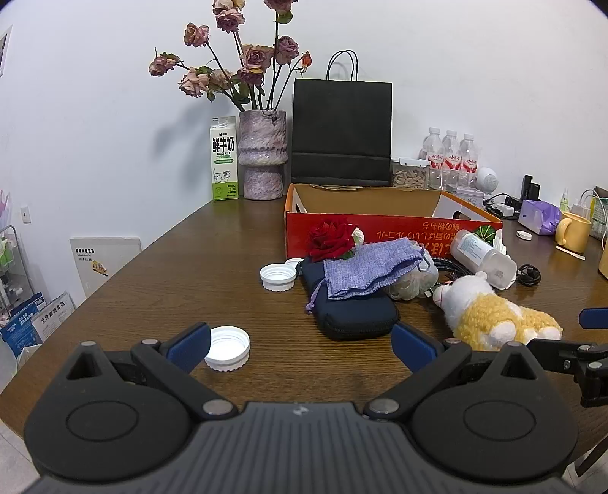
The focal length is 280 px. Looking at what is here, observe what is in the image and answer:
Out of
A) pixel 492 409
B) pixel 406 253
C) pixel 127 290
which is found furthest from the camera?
pixel 127 290

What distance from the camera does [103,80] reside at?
0.697 m

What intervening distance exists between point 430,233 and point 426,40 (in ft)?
2.318

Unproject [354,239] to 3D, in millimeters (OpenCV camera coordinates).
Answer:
(60, -18, 323)

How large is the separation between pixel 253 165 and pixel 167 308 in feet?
1.661

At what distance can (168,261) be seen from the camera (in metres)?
0.385

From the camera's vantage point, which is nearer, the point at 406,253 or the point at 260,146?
the point at 406,253

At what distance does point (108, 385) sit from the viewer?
0.057 meters

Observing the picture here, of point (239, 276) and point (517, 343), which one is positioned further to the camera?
point (239, 276)

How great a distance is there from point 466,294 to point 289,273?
0.626 feet

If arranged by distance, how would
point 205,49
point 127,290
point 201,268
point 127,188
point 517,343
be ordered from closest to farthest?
point 517,343 < point 127,290 < point 201,268 < point 205,49 < point 127,188

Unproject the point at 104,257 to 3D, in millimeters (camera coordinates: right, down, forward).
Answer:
(-815, 14, 965)

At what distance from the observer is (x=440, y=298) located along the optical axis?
256mm

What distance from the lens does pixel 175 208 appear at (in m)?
0.880

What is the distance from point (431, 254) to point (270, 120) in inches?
20.04

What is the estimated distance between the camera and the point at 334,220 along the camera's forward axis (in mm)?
347

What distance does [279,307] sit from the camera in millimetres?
287

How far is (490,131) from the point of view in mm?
710

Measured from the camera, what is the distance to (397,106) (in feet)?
2.354

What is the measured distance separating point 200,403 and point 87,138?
117.9 cm

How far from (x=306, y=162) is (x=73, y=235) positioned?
1055 mm

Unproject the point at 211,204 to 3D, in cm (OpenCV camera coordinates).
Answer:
(-23.7, -13.1, 70.9)
